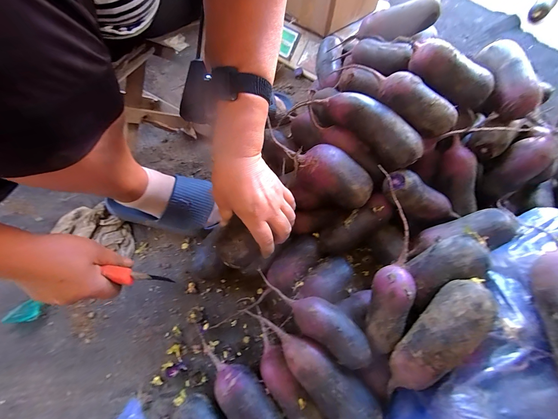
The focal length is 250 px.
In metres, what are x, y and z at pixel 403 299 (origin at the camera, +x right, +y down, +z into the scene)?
(0.161, 0.117, 0.324)

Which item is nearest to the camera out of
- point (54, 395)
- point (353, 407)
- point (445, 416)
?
point (445, 416)

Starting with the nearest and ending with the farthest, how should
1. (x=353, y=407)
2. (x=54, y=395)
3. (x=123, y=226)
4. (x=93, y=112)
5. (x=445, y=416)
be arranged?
(x=93, y=112)
(x=445, y=416)
(x=353, y=407)
(x=54, y=395)
(x=123, y=226)

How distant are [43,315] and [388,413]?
22.59 inches

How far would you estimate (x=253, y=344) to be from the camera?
16.56 inches

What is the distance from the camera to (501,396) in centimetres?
26.6

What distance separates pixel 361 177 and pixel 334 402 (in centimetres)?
31.4

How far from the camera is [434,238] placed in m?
0.397

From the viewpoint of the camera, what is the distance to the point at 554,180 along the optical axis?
50.4 centimetres

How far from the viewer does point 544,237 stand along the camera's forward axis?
0.357 metres

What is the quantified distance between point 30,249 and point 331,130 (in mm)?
433

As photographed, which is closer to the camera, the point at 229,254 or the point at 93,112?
the point at 93,112

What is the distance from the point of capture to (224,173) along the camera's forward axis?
30.5 centimetres

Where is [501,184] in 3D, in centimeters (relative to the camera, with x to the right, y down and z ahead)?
(38.2, -4.3, 42.9)

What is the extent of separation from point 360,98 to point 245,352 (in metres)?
0.455

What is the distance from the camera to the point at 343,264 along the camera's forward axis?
1.390 ft

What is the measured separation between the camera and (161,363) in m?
0.403

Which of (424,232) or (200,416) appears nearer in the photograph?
(200,416)

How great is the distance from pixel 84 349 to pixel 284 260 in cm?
36.6

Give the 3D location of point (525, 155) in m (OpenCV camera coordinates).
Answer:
(0.407, -0.090, 0.412)

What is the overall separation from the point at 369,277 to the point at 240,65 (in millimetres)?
402

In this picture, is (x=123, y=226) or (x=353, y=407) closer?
(x=353, y=407)

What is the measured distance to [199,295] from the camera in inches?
17.93
